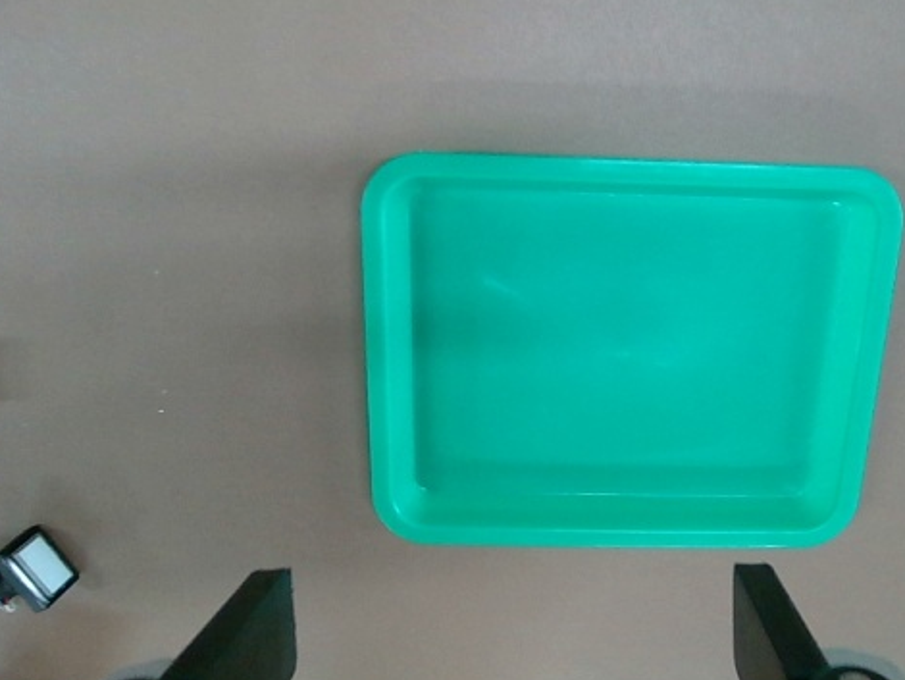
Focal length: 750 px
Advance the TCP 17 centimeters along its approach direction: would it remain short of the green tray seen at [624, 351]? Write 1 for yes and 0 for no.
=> 1
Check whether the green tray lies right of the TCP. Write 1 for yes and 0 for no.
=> 1
